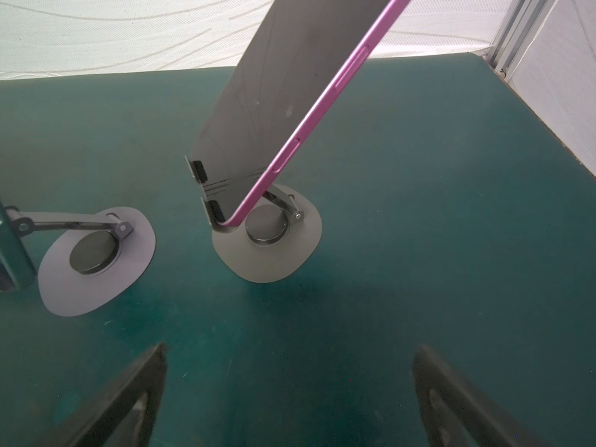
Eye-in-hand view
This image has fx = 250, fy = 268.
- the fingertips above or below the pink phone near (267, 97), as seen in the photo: below
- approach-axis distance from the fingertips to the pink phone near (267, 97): 71 millimetres
